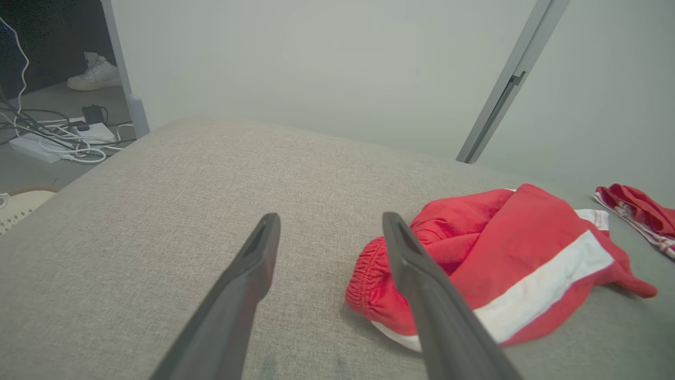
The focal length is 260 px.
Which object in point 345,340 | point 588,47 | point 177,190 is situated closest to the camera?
point 345,340

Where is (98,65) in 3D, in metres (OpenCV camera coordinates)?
(-1.313, -0.749, 1.349)

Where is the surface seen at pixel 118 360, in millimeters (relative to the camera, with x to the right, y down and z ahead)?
(-137, 99, 154)

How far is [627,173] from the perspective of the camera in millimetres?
735

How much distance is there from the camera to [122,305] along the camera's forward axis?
0.583 feet

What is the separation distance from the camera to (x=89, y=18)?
1243mm

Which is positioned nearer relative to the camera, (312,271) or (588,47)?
(312,271)

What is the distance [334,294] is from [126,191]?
0.24m

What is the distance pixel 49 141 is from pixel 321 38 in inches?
40.73

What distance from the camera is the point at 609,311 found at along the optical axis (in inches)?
9.26

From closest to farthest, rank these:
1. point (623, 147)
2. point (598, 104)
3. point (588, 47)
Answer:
1. point (588, 47)
2. point (598, 104)
3. point (623, 147)

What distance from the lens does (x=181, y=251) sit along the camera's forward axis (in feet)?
0.71

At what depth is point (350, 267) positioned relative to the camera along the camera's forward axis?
226mm

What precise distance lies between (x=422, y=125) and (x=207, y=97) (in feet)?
1.98

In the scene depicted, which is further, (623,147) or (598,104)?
(623,147)

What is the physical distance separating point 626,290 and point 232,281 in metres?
0.39

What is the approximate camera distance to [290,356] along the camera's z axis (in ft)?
0.56

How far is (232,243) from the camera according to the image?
0.748ft

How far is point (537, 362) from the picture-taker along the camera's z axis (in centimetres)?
19.1

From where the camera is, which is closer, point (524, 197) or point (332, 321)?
point (332, 321)

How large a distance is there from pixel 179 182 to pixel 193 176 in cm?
1.6

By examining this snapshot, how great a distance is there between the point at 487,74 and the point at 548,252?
22.05 inches

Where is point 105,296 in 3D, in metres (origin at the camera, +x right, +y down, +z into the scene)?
(-0.168, 0.068, 0.180)
